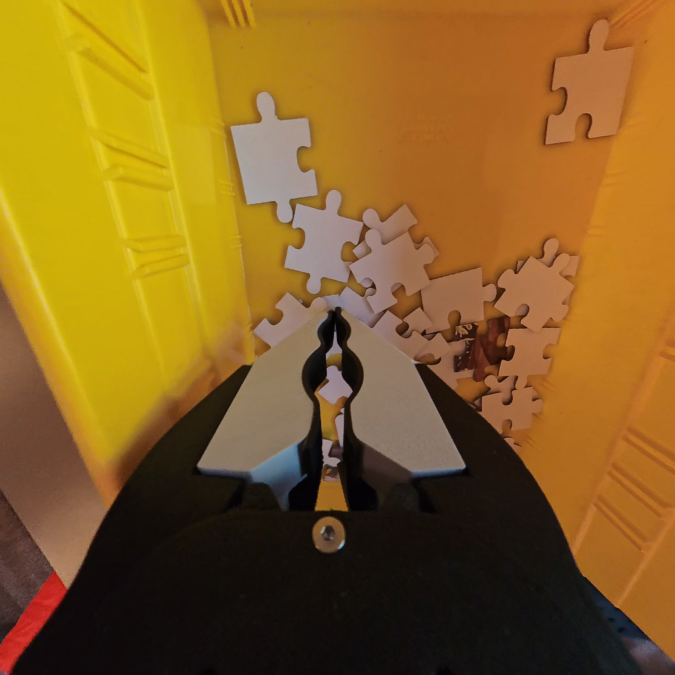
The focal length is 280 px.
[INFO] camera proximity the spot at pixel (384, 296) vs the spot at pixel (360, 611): The spot at pixel (360, 611)
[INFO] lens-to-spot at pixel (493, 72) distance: 12.3 cm
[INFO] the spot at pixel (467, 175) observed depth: 13.7 cm
